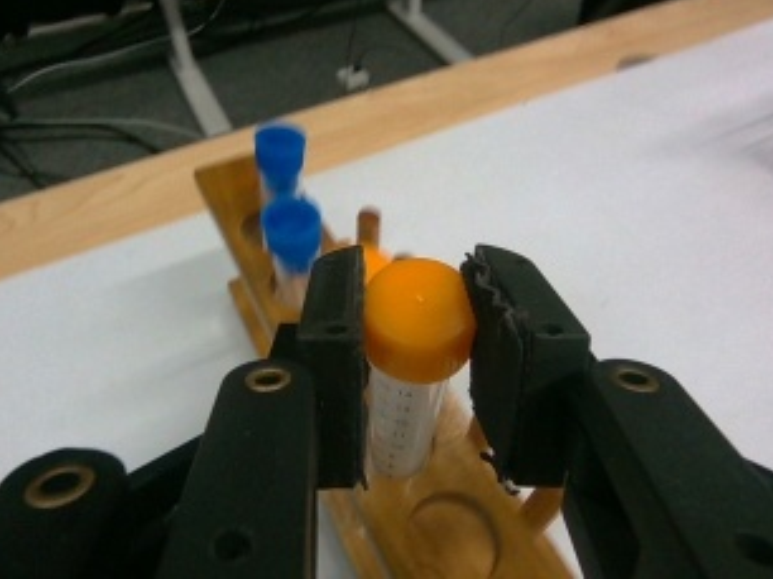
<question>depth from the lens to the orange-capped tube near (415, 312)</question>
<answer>Around 94 mm</answer>
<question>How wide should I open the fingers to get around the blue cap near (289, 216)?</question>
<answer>Around 15 mm</answer>
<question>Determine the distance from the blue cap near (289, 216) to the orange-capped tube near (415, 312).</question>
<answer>Around 70 mm</answer>
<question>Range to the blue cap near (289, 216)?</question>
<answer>Around 153 mm</answer>
